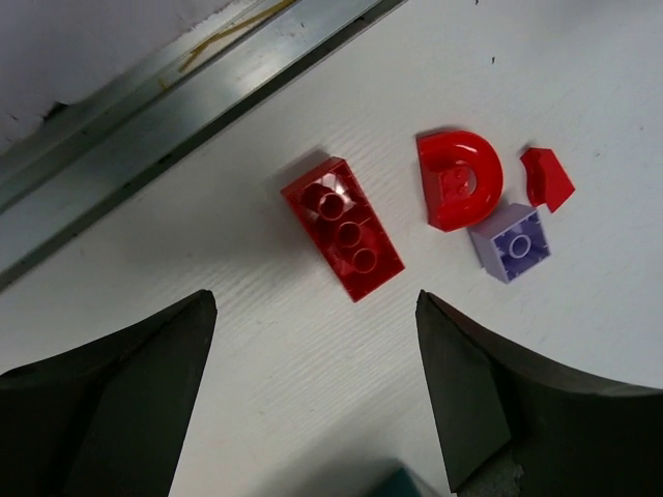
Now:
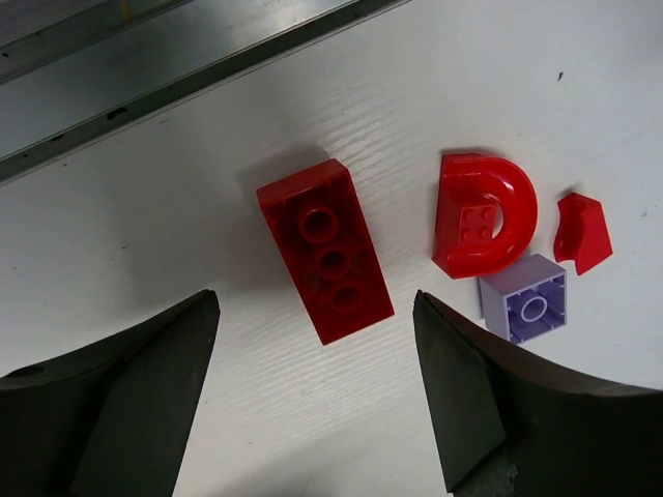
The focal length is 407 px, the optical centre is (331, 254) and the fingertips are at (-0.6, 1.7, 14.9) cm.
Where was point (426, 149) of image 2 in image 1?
[402, 136]
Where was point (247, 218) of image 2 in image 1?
[276, 215]
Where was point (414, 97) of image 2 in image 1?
[384, 99]
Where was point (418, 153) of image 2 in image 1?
[396, 141]
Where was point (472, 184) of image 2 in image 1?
[444, 155]
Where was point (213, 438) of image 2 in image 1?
[281, 408]
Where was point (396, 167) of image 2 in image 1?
[382, 154]
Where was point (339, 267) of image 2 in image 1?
[354, 237]
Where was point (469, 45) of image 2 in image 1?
[416, 52]
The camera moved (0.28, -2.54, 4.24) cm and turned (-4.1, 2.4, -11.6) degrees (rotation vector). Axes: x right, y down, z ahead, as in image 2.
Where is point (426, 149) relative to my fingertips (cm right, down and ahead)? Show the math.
In image 1: (402, 136)
Lens distortion: small
Without the rotation = (402, 136) rotated by (4.1, -2.4, 11.6) degrees = (412, 120)
Disparity in y = 120 - 149 = -29 px
Pixels from centre = 120 - 254 = -134 px
Depth = (focal length * move down - pixels from centre * move ahead) / disparity = (407 * (-2.54) - (-134) * 4.24) / (-29) = (-1033.78 - (-568.16)) / (-29) = -465.62 / (-29) = 16.1 cm
Right of the camera = (x - centre x) * depth / focal length = (426 - 331) * 16.1 / 407 = 3.8 cm
Down from the camera = (y - centre y) * depth / focal length = (149 - 254) * 16.1 / 407 = -4.2 cm
Offset = (right, down, depth) - fingertips = (3.8, -4.2, 16.1) - (-0.6, 1.7, 14.9) = (4.4, -5.9, 1.2) cm
Would closing now pinch that exact spot? no
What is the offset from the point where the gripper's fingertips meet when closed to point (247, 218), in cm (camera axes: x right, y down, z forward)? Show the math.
In image 1: (276, 215)
Lens distortion: small
Without the rotation = (276, 215) rotated by (4.1, -2.4, 11.6) degrees = (270, 173)
Disparity in y = 173 - 218 = -45 px
Pixels from centre = 173 - 254 = -81 px
Depth = (focal length * move down - pixels from centre * move ahead) / disparity = (407 * (-2.54) - (-81) * 4.24) / (-45) = (-1033.78 - (-343.44)) / (-45) = -690.34 / (-45) = 15.3 cm
Right of the camera = (x - centre x) * depth / focal length = (247 - 331) * 15.3 / 407 = -3.2 cm
Down from the camera = (y - centre y) * depth / focal length = (218 - 254) * 15.3 / 407 = -1.4 cm
Offset = (right, down, depth) - fingertips = (-3.2, -1.4, 15.3) - (-0.6, 1.7, 14.9) = (-2.6, -3.1, 0.4) cm
Would closing now pinch that exact spot? no
